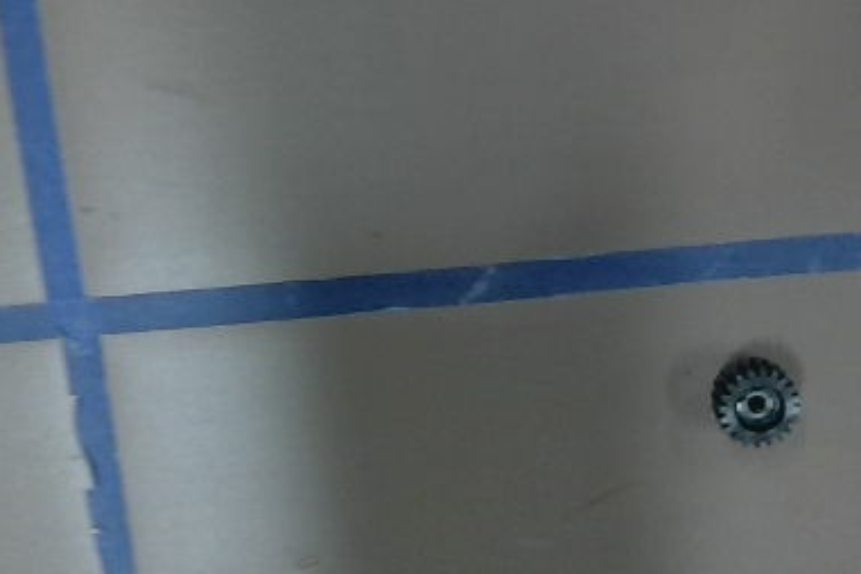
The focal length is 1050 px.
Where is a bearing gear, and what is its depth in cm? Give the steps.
Position in the image: (753, 396)
Endpoints: (722, 369), (785, 433)
Span in the image = sqrt((785 - 722)^2 + (433 - 369)^2) = 90 px
True span: about 2.3 cm
Distance from the camera = focal length * true span / span in the image = 1050 * 2.3 / 90 = 26.8 cm
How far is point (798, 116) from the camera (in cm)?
26.4
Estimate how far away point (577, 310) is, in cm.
27.3
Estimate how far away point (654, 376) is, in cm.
27.7
